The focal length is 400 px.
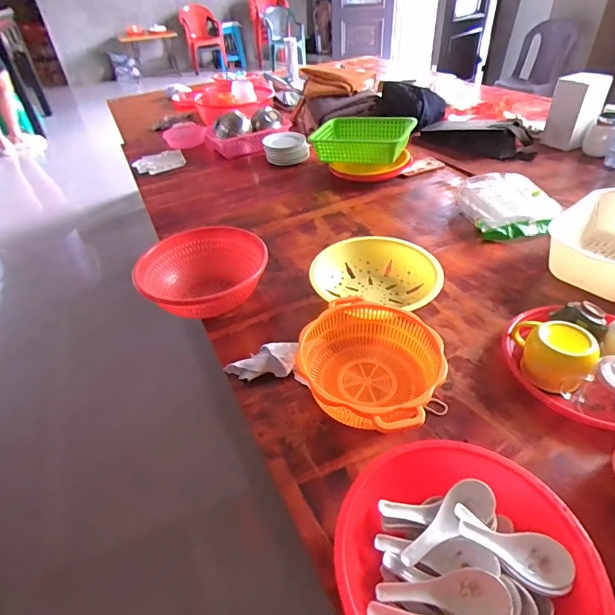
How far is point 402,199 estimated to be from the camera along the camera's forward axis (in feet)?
3.796

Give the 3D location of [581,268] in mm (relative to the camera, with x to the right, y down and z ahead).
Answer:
(546, -78, 805)

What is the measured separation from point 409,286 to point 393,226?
253 millimetres

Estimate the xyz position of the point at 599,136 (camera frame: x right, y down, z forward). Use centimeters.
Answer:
(90.5, -52.8, 125.2)

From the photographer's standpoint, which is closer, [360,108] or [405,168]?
[405,168]

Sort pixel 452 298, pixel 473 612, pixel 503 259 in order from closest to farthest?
pixel 473 612
pixel 452 298
pixel 503 259

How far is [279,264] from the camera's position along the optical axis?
37.63 inches

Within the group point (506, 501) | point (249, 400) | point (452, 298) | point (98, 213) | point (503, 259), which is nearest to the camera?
point (506, 501)

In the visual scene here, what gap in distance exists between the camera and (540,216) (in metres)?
0.961

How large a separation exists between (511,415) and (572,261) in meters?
0.405

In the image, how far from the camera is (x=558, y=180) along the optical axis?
117.8 cm

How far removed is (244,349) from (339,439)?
0.284 metres

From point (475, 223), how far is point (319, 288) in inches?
18.00

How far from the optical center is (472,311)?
782 millimetres

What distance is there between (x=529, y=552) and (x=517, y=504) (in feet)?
0.152

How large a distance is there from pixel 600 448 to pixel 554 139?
1129mm

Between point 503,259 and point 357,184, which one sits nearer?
point 503,259

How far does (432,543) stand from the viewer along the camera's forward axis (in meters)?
0.431

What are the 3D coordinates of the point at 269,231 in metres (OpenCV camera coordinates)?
(-0.102, -0.203, 1.081)

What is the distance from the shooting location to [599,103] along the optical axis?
1.223 m

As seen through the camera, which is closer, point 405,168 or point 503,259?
point 503,259

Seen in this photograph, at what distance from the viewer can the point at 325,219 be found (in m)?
1.111

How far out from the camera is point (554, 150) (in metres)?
1.321
